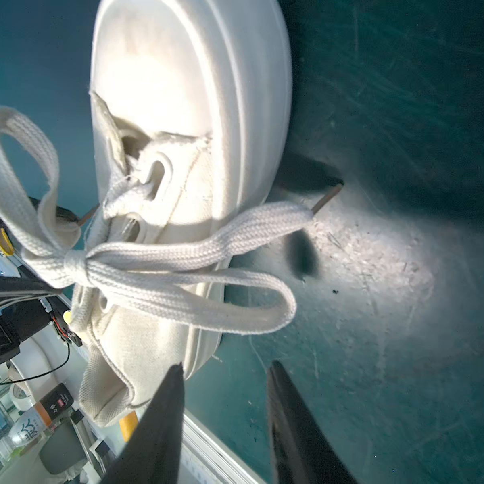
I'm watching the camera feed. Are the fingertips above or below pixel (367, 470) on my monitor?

The fingertips appear above pixel (367, 470) in the picture.

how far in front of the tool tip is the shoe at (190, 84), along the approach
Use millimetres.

That'd be 38 millimetres.

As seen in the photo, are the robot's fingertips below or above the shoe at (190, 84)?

In the photo, the robot's fingertips are below the shoe at (190, 84).

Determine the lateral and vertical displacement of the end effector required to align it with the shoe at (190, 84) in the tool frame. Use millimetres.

Move the gripper 9 millimetres to the left and 85 millimetres up.

